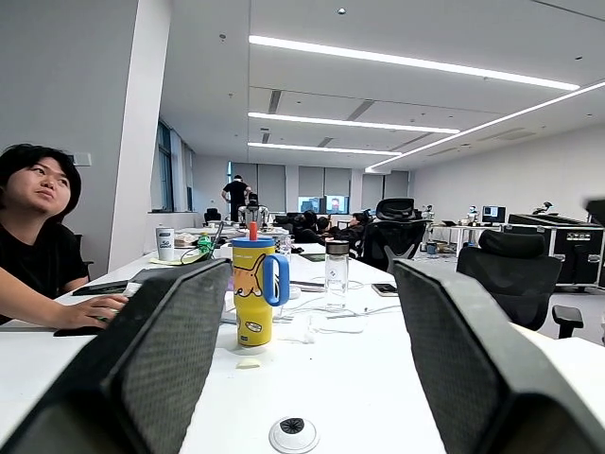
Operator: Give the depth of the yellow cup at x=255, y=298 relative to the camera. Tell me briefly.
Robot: The yellow cup at x=255, y=298 sits 21.5 inches from the camera.
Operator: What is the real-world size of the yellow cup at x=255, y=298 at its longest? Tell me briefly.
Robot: The true length of the yellow cup at x=255, y=298, not its pixel size, is 8.3 inches.
